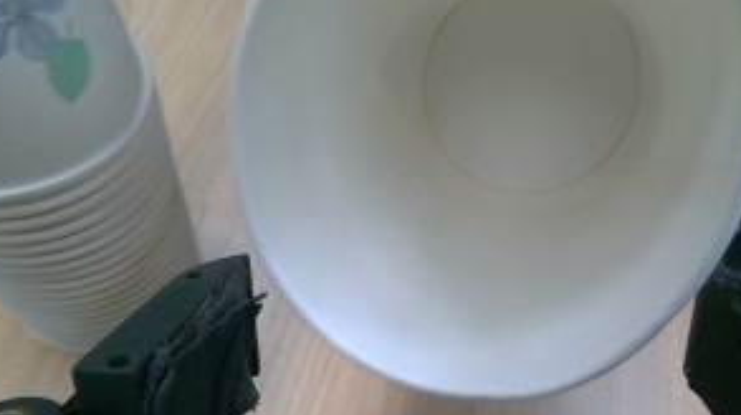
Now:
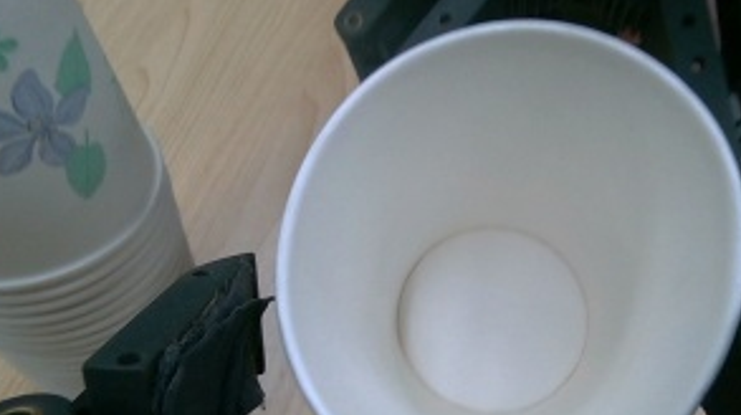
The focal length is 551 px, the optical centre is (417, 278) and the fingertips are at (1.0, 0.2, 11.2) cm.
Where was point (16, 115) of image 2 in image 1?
out of view
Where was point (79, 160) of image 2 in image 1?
[61, 57]
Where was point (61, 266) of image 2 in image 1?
[40, 179]
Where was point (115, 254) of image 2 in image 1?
[100, 170]
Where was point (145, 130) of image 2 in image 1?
[134, 42]
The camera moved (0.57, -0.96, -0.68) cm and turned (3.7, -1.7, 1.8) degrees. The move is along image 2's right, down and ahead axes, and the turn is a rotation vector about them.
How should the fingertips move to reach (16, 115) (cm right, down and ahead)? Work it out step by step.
Same point in image 1: out of view, so can't triangulate
Estimated depth ≈ 11.2 cm
Right of the camera = (x - centre x) × depth / focal length = (16 - 417) × 11.2 / 551 = -8.2 cm
Down from the camera = (y - centre y) × depth / focal length = (115 - 278) × 11.2 / 551 = -3.3 cm
From the fingertips = (right, down, depth) - fingertips = (-8.2, -3.3, 11.2) - (1.0, 0.2, 11.2) = (-9.2, -3.5, 0.0) cm
Between the fingers? no
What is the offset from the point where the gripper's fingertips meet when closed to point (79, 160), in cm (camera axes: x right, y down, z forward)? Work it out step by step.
Same point in image 1: (61, 57)
Lens distortion: small
With the camera's turn undone = (61, 57) rotated by (-3.7, 1.7, -1.8) degrees = (85, 111)
Disparity in y = 111 - 160 = -49 px
Pixels from centre = 111 - 278 = -167 px
Depth = (focal length × move down - pixels from centre × move ahead) / disparity = (551 × (-0.96) - (-167) × (-0.68)) / (-49) = (-528.96 - 113.56) / (-49) = -642.52 / (-49) = 13.1 cm
Right of the camera = (x - centre x) × depth / focal length = (79 - 417) × 13.1 / 551 = -8.0 cm
Down from the camera = (y - centre y) × depth / focal length = (160 - 278) × 13.1 / 551 = -2.8 cm
From the fingertips = (right, down, depth) - fingertips = (-8.0, -2.8, 13.1) - (1.0, 0.2, 11.2) = (-9.0, -3.0, 1.9) cm
Between the fingers? no
